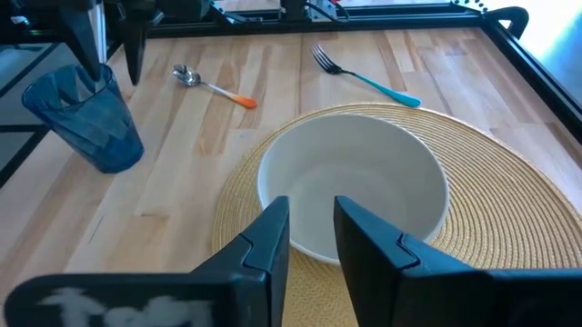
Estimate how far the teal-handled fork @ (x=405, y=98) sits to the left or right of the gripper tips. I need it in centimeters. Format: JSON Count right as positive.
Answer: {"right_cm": 15.7}
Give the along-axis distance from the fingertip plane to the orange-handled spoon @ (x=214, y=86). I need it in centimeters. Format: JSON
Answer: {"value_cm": 39.7}
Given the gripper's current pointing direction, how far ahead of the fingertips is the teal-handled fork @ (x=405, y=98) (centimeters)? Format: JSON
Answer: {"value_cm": 33.9}
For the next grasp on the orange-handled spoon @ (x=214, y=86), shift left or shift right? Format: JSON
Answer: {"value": "left"}
